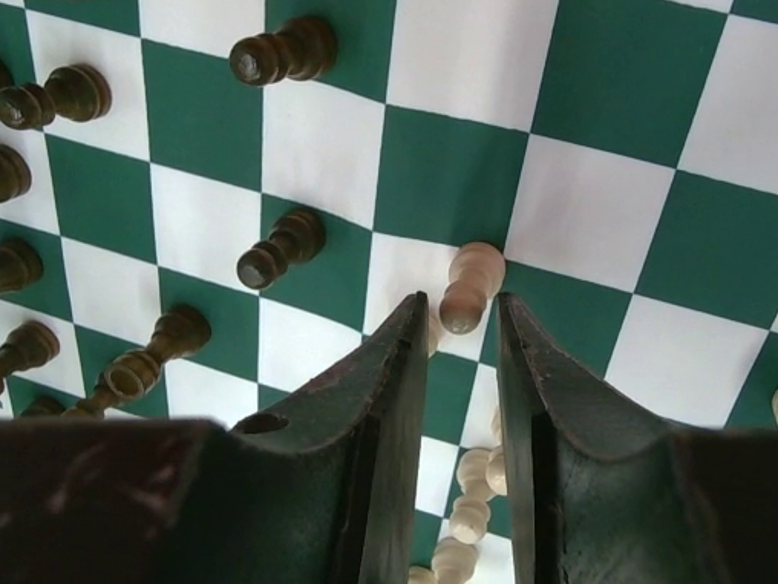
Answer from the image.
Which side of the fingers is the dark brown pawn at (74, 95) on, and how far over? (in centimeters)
left: 10.7 cm

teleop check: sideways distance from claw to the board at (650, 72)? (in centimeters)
right: 4.4 cm

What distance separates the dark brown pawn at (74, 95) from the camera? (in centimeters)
16.3 cm

